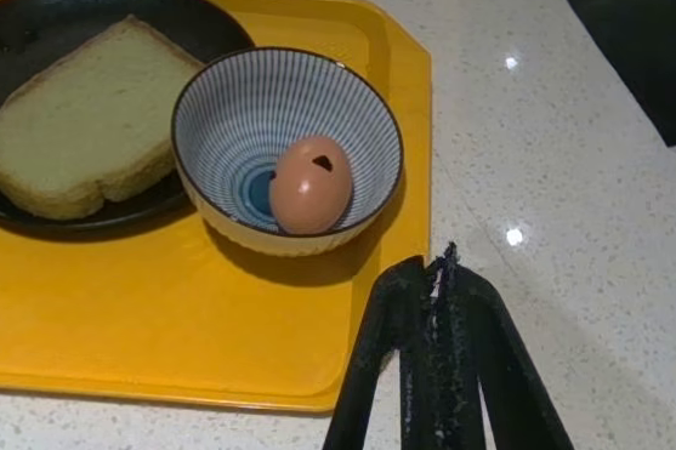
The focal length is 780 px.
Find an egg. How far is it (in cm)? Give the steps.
Location: (311, 182)
Edge pixels: (311, 136), (311, 233)
Span in the image = 233 − 136 = 97 px
Actual span ≈ 4.6 cm
Depth = focal length × actual span ÷ span in the image = 780 × 4.6 ÷ 97 = 37.0 cm
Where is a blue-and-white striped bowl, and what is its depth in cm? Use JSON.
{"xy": [273, 95], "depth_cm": 39.3}
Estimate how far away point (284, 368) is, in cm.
37.2
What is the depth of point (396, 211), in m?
0.415
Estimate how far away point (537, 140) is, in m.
0.457
